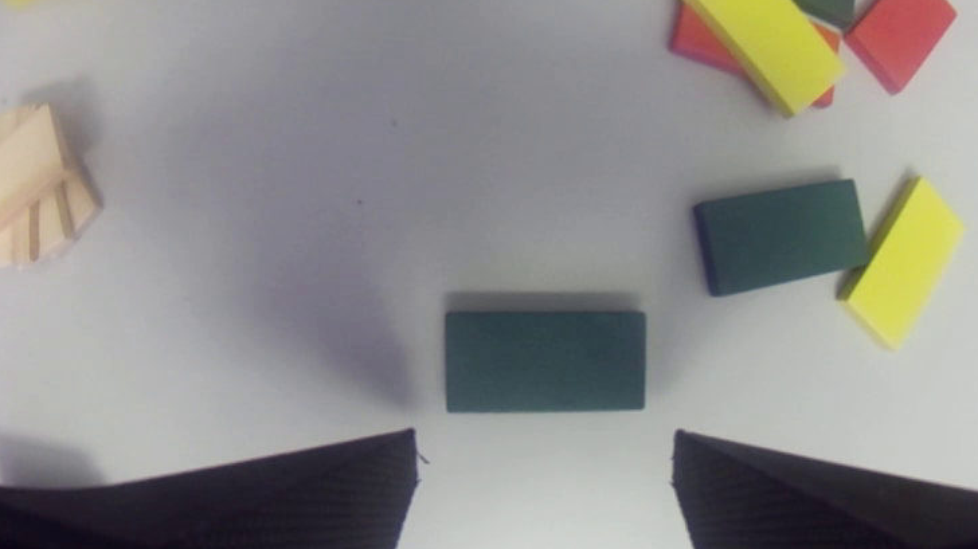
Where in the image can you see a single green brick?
[546, 360]
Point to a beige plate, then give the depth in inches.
I can't spot any beige plate.
